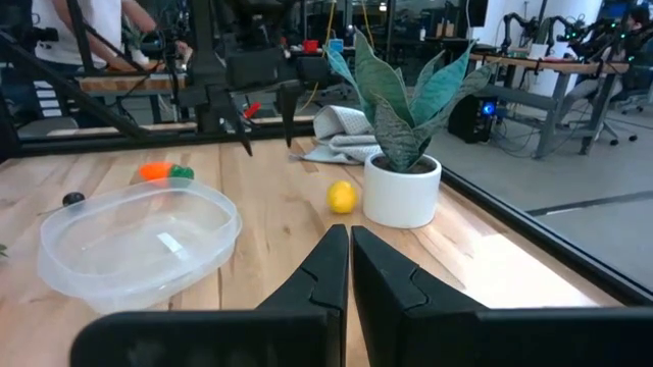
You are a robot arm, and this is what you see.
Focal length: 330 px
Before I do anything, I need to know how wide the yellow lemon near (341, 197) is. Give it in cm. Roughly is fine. The yellow lemon near (341, 197) is roughly 4 centimetres across.
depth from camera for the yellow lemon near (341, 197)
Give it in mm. The range from the camera to the yellow lemon near (341, 197) is 440 millimetres.
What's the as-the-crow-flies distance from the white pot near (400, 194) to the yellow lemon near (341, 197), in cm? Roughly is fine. A straight line from the white pot near (400, 194) to the yellow lemon near (341, 197) would be 8 centimetres long.
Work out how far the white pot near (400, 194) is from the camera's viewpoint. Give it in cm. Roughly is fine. In this image, the depth of the white pot near (400, 194) is roughly 41 centimetres.
